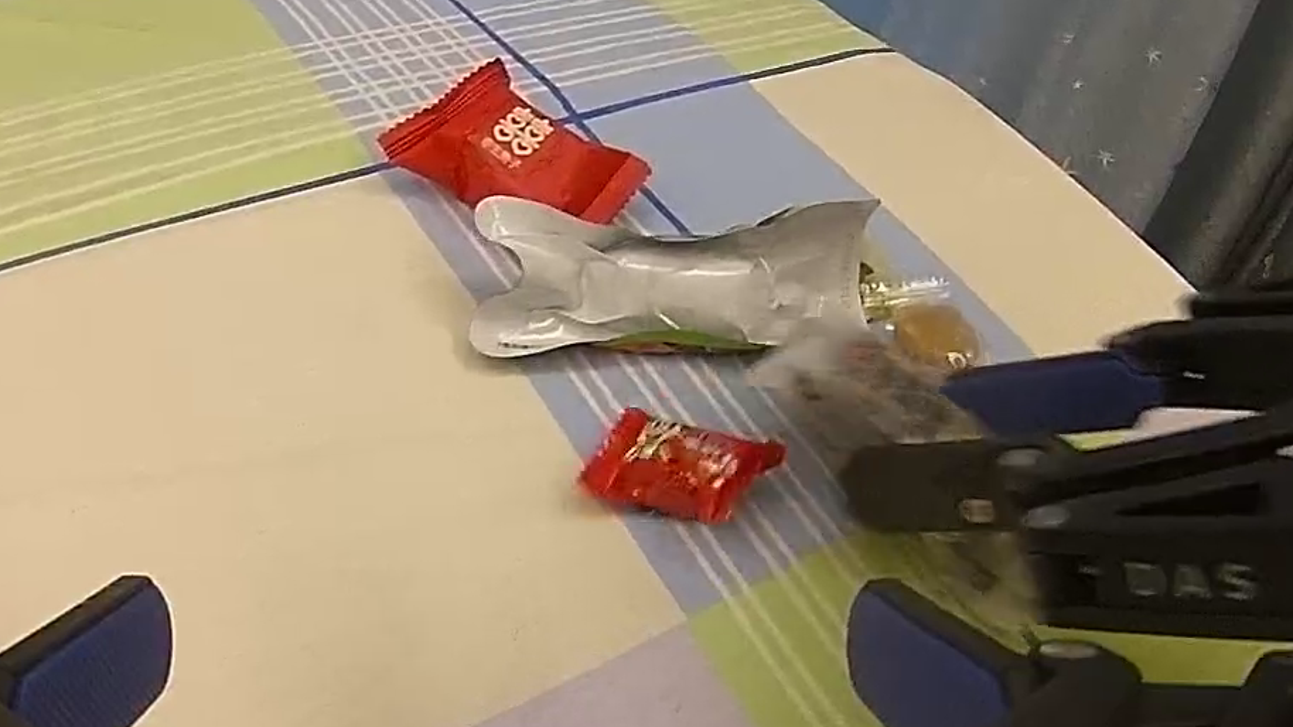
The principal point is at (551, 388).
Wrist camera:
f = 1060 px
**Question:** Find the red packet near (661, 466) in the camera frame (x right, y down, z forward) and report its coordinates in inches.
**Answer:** (1.3, 1.2, 9.2)

